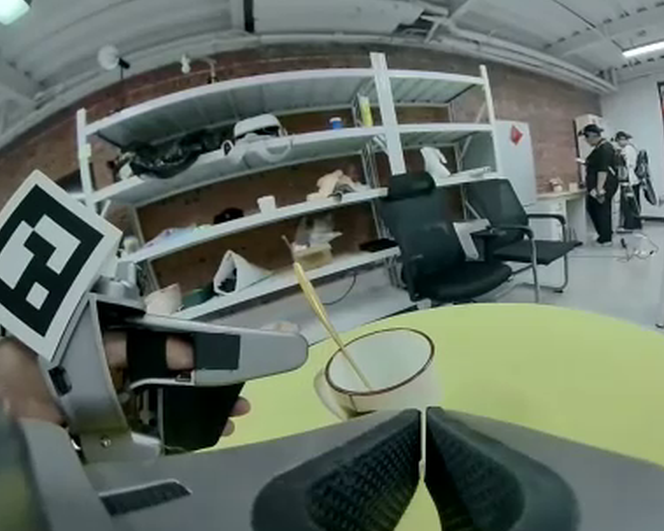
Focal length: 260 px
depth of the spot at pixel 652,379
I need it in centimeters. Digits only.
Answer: 13.7
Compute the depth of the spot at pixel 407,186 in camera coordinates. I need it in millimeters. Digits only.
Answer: 1756
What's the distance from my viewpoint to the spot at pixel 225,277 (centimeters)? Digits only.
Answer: 198.5
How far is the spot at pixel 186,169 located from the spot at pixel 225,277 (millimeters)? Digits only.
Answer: 765
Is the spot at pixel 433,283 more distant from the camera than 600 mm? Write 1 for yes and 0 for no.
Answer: 1
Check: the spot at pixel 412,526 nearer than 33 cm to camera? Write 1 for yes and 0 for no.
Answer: 1
